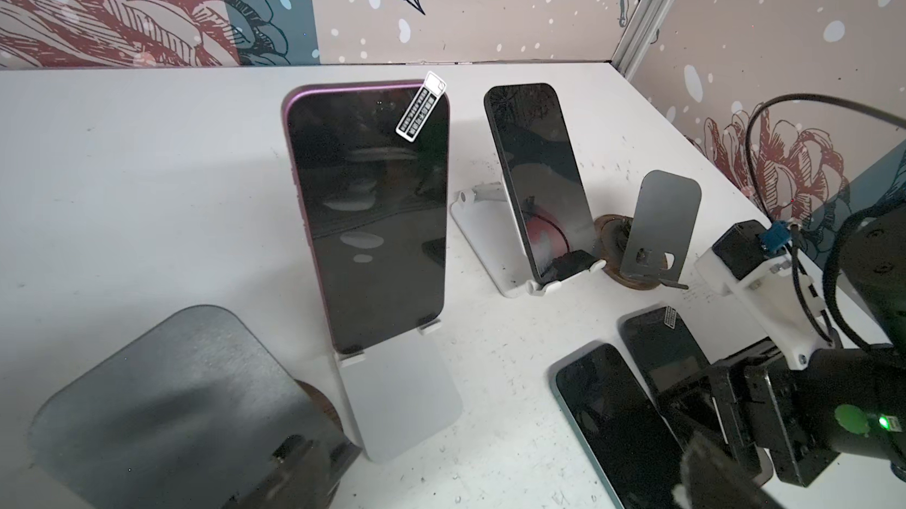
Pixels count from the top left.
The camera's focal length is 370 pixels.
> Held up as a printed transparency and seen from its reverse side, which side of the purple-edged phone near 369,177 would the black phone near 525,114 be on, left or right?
left
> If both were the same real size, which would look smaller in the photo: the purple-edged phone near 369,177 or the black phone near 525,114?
the black phone
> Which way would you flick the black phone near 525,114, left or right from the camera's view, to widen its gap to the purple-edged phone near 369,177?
right
